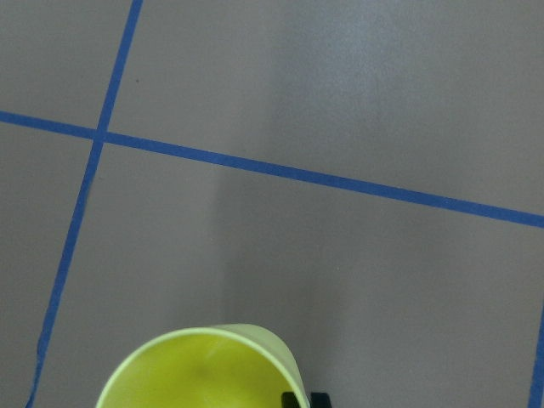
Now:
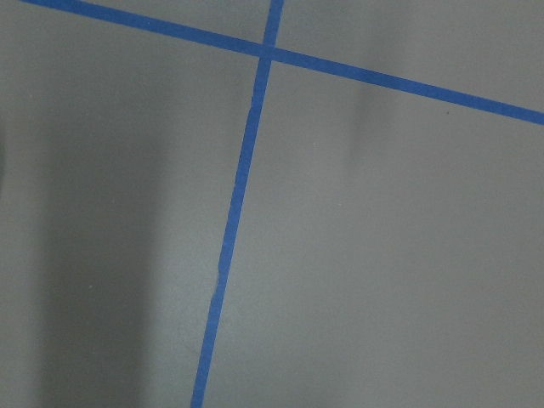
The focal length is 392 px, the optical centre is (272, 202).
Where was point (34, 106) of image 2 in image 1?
[342, 258]
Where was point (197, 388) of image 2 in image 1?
out of view
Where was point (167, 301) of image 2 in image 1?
out of view
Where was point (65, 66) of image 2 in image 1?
[372, 221]
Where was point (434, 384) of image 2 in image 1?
out of view
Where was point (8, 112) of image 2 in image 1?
[318, 263]
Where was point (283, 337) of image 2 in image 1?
out of view
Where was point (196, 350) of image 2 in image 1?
out of view
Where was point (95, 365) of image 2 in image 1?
out of view
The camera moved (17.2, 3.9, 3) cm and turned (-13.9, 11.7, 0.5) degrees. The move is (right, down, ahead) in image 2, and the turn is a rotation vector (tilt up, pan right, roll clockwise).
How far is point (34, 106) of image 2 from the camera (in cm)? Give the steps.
Match in image 1: (342, 258)
Lens distortion: small
Corrected for the turn = (342, 258) rotated by (13.9, -11.7, -0.5) degrees = (261, 162)
Shift in x = 261 - 34 = 227 px
Pixels from centre = 261 - 272 = -11 px
Depth = (focal length * move right - pixels from centre * move ahead) / shift = (392 * 17.2 - (-11) * 3) / 227 = (6742.4 - (-33)) / 227 = 6775.4 / 227 = 29.8 cm
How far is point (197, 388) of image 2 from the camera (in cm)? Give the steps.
Match in image 1: out of view, so can't triangulate
Estimated depth ≈ 34.2 cm
